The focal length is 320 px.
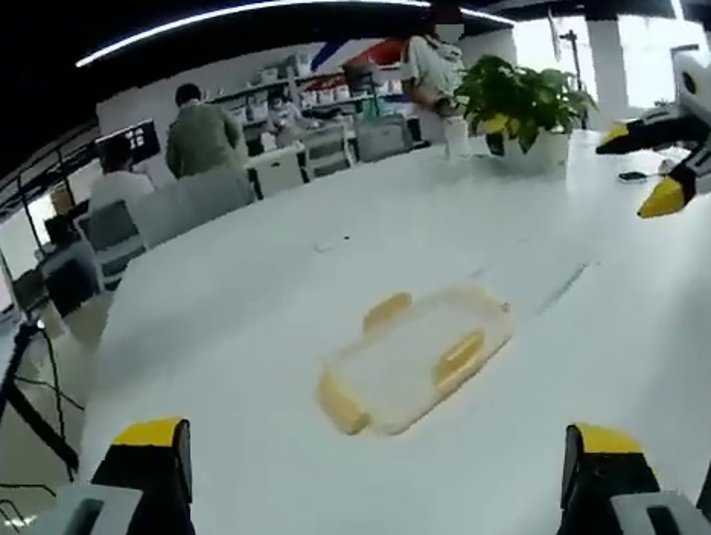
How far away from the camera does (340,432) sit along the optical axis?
232 mm

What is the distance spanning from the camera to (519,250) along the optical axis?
412 mm

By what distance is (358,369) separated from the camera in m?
0.29

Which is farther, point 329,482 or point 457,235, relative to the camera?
point 457,235

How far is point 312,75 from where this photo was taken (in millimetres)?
5004

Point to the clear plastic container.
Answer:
(416, 357)

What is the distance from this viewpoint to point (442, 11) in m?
1.43

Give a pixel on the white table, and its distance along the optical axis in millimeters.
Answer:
(233,342), 374 millimeters

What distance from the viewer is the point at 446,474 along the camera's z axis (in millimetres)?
178

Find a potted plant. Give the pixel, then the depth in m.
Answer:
(515, 98), 0.647 m

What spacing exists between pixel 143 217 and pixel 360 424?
131.9 centimetres

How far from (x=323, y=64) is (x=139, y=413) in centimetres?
605.5

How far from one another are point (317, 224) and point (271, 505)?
572 mm

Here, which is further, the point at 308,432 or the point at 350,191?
the point at 350,191

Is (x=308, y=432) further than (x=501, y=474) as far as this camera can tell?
Yes

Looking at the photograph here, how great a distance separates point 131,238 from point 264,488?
212.8 centimetres

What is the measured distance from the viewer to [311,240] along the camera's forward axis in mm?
617

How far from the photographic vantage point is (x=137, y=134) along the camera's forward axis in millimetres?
2440

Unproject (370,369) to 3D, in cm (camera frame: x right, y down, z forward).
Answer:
(1.3, 9.4, 28.7)

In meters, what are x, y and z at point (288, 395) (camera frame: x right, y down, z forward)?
(-0.064, 0.118, 0.279)
